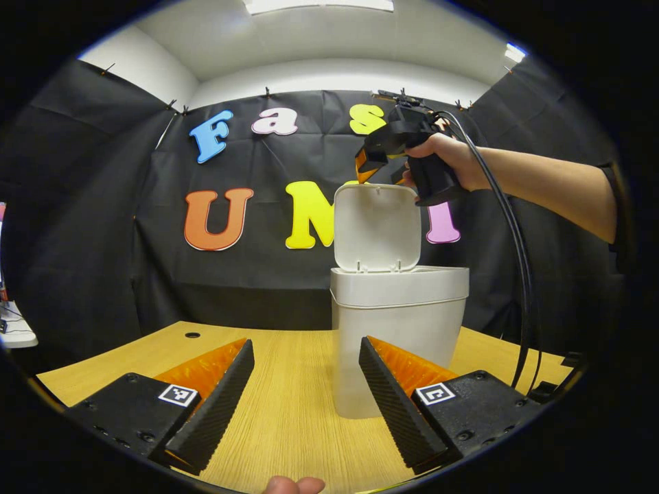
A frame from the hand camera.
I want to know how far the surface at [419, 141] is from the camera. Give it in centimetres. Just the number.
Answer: 26.4
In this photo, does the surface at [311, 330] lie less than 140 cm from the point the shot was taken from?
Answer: yep
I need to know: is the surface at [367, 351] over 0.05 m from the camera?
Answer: yep
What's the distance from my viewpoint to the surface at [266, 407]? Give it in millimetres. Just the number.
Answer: 264
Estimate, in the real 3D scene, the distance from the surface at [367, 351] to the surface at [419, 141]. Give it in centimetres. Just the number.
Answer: 30.4
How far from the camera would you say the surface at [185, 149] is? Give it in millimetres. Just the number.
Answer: 788
